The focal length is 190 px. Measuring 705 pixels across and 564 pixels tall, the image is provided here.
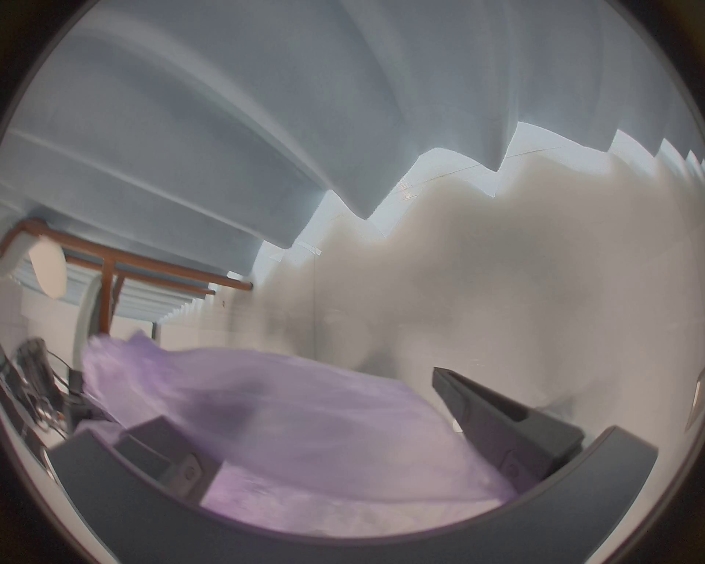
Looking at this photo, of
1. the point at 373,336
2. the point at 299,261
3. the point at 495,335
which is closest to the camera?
the point at 495,335

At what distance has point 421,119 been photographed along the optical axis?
220 millimetres

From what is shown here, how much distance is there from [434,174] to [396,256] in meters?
0.172

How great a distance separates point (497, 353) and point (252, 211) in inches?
17.18

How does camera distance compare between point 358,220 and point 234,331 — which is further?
point 234,331

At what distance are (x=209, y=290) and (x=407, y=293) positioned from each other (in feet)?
2.635

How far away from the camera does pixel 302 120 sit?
0.156 meters

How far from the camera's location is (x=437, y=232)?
28.1 centimetres

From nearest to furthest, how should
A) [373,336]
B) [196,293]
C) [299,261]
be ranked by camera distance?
[373,336]
[299,261]
[196,293]

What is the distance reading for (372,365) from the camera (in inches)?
11.34

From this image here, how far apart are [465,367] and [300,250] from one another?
408 millimetres

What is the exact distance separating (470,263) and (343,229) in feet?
0.823

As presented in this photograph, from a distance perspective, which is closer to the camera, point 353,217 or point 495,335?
point 495,335

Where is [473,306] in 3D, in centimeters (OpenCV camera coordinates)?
(16.3, 3.2, 22.8)

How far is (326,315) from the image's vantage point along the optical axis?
1.182 feet

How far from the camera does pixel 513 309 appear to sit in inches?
7.81

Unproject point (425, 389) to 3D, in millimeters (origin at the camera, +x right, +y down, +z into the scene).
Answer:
(103, 150, 235)

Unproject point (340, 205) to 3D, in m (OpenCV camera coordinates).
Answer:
(-0.027, -0.175, 0.416)

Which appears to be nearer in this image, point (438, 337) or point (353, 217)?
point (438, 337)

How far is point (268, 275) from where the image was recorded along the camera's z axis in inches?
19.96

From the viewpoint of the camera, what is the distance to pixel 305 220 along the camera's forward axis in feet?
1.266

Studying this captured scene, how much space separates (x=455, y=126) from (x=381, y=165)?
0.402 ft

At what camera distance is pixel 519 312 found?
0.193 meters
